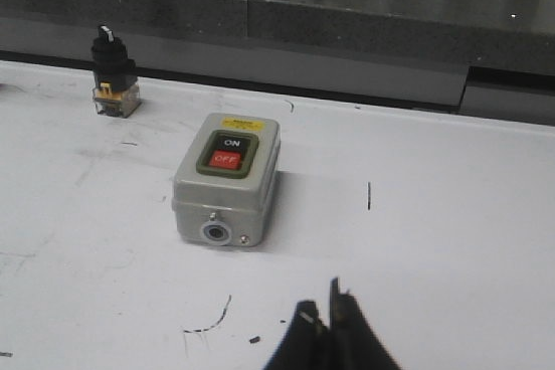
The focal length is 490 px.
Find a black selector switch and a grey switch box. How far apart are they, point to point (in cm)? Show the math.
Black selector switch: at (114, 70), depth ~ 43.6 cm
Grey switch box: at (226, 178), depth ~ 31.4 cm
Difference across the image ~ 15.6 cm
Depth difference = 43.6 - 31.4 = 12.2 cm
Straight-line distance = sqrt(difference across the image**2 + depth difference**2) = sqrt(15.6**2 + 12.2**2) = 19.8 cm
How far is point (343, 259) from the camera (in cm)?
33.8
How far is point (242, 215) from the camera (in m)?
0.318
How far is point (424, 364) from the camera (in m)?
0.276
